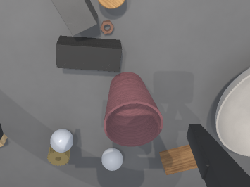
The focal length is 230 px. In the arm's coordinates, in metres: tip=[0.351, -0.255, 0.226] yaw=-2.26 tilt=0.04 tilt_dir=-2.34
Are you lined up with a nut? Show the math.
Nut: pixel (109, 29)
Going straight down, the gripper lands at: (98, 15)
Error right in the picture ≈ 0.015 m
Error up in the picture ≈ -0.019 m
Picture right, in the arm's axes = (cos(yaw), sin(yaw)) = (cos(-2.26), sin(-2.26)) = (-0.636, -0.772)
Picture up, in the arm's axes = (-sin(yaw), cos(yaw)) = (0.772, -0.636)
Move = error right × picture right + error up × picture up = 0.015 × (-0.636, -0.772) + (-0.019) × (0.772, -0.636) = (-0.024, 0.001) m
Target = tip + move = (0.351, -0.255) + (-0.024, 0.001) = (0.327, -0.254) m
Length of the move = √((-0.024)² + 0.001²) = 0.024 m
Lined up (within 0.02 m)? 0.024 ≥ 0.02, so no
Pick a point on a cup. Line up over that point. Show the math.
Cup: pixel (132, 117)
Going straight down, the gripper lands at: (98, 15)
Error right in the picture ≈ 0.049 m
Error up in the picture ≈ -0.145 m
Picture right, in the arm's axes = (cos(yaw), sin(yaw)) = (cos(-2.26), sin(-2.26)) = (-0.636, -0.772)
Picture up, in the arm's axes = (-sin(yaw), cos(yaw)) = (0.772, -0.636)
Move = error right × picture right + error up × picture up = 0.049 × (-0.636, -0.772) + (-0.145) × (0.772, -0.636) = (-0.143, 0.054) m
Target = tip + move = (0.351, -0.255) + (-0.143, 0.054) = (0.208, -0.201) m
Length of the move = √((-0.143)² + 0.054²) = 0.153 m
Lined up before moving (within 0.02 m)? 0.153 ≥ 0.02, so no
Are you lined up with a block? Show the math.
Block: pixel (88, 53)
Going straight down, the gripper lands at: (98, 15)
Error right in the picture ≈ -0.015 m
Error up in the picture ≈ -0.042 m
Picture right, in the arm's axes = (cos(yaw), sin(yaw)) = (cos(-2.26), sin(-2.26)) = (-0.636, -0.772)
Picture up, in the arm's axes = (-sin(yaw), cos(yaw)) = (0.772, -0.636)
Move = error right × picture right + error up × picture up = -0.015 × (-0.636, -0.772) + (-0.042) × (0.772, -0.636) = (-0.023, 0.038) m
Target = tip + move = (0.351, -0.255) + (-0.023, 0.038) = (0.328, -0.217) m
Length of the move = √((-0.023)² + 0.038²) = 0.044 m
Lined up (within 0.02 m)? 0.044 ≥ 0.02, so no
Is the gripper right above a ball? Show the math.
Ball: pixel (61, 141)
Going straight down, the gripper lands at: (98, 15)
Error right in the picture ≈ -0.066 m
Error up in the picture ≈ -0.202 m
Picture right, in the arm's axes = (cos(yaw), sin(yaw)) = (cos(-2.26), sin(-2.26)) = (-0.636, -0.772)
Picture up, in the arm's axes = (-sin(yaw), cos(yaw)) = (0.772, -0.636)
Move = error right × picture right + error up × picture up = -0.066 × (-0.636, -0.772) + (-0.202) × (0.772, -0.636) = (-0.114, 0.179) m
Target = tip + move = (0.351, -0.255) + (-0.114, 0.179) = (0.237, -0.076) m
Length of the move = √((-0.114)² + 0.179²) = 0.212 m
Lined up (within 0.02 m)? 0.212 ≥ 0.02, so no
